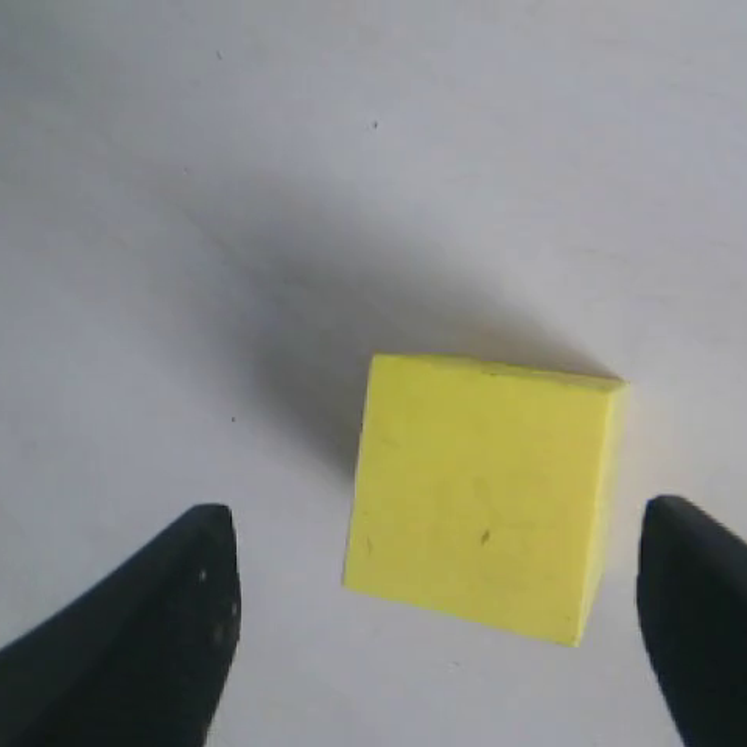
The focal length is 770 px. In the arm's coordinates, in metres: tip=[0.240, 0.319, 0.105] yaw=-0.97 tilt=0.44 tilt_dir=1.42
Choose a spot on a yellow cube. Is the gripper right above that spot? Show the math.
Yellow cube: pixel (487, 458)
Where the gripper would land: (519, 471)
Error right in the image ≈ -0.008 m
Error up in the image ≈ 0.002 m
Image right, in the arm's axes = (cos(yaw), sin(yaw)) = (cos(-0.97), sin(-0.97)) = (0.565, -0.825)
Image up, in the arm's axes = (-sin(yaw), cos(yaw)) = (0.825, 0.565)
Move = error right × image right + error up × image up = -0.008 × (0.565, -0.825) + 0.002 × (0.825, 0.565) = (-0.003, 0.008) m
New position = tip + move = (0.240, 0.319) + (-0.003, 0.008) = (0.237, 0.327) m
Distance to move = √((-0.003)² + 0.008²) = 0.009 m
Lined up (within 0.02 m)? 0.009 < 0.02, so yes
